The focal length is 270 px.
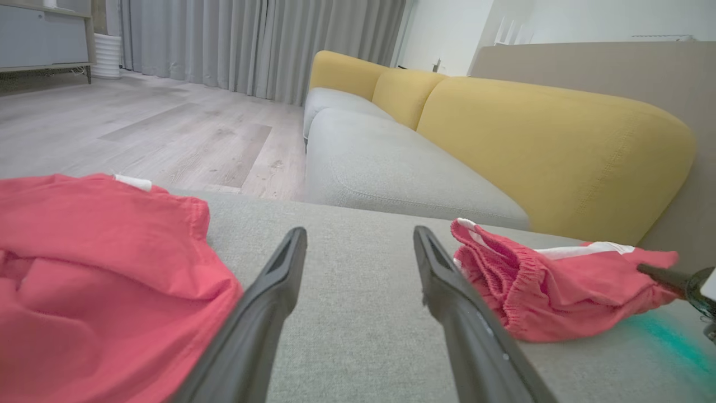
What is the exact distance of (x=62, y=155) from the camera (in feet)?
3.418

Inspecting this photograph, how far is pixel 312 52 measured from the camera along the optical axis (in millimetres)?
3176

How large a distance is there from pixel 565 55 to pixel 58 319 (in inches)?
62.06

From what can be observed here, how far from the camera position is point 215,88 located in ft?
10.272

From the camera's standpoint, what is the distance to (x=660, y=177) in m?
0.634

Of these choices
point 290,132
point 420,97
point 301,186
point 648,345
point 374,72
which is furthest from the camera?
point 374,72

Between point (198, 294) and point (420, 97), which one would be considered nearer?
point (198, 294)

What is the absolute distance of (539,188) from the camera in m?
0.766

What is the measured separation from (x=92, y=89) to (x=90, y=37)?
17.22 inches

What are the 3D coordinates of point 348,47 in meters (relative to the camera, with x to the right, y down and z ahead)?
(-0.109, -1.988, 3.212)

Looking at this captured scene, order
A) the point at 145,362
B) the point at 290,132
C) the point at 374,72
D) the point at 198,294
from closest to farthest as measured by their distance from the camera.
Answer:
the point at 145,362 < the point at 198,294 < the point at 290,132 < the point at 374,72

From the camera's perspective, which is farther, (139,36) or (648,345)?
(139,36)

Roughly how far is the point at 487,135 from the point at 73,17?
9.180 ft

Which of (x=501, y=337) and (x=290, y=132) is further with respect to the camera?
(x=290, y=132)

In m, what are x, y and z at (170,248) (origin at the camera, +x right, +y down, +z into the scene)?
(-0.130, 0.023, 0.186)

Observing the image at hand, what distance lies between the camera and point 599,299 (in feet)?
0.782

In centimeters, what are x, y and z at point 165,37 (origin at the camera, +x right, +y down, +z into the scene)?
(-207.6, -191.4, 283.6)

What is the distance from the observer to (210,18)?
2.861 metres

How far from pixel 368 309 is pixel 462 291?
15.7 cm

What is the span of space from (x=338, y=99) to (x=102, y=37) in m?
2.136

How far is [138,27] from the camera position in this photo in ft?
8.928

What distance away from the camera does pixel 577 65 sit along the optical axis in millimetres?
1041

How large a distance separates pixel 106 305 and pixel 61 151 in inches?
57.30
